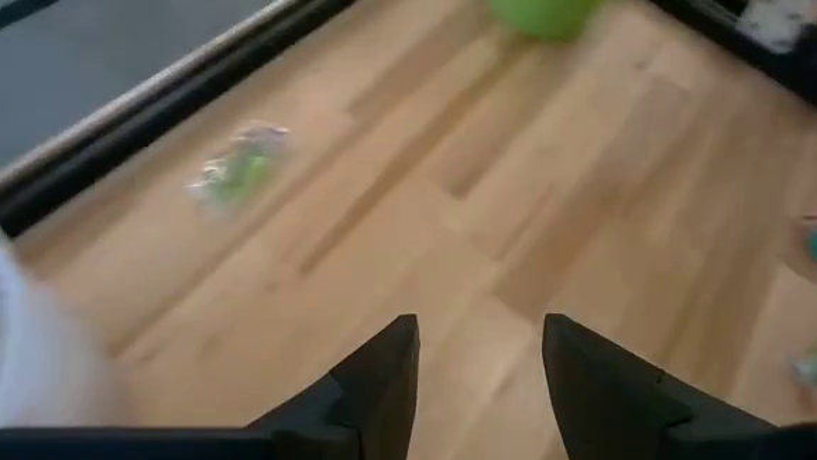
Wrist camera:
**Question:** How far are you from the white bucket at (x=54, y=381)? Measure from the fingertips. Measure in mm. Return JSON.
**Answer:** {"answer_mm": 186}

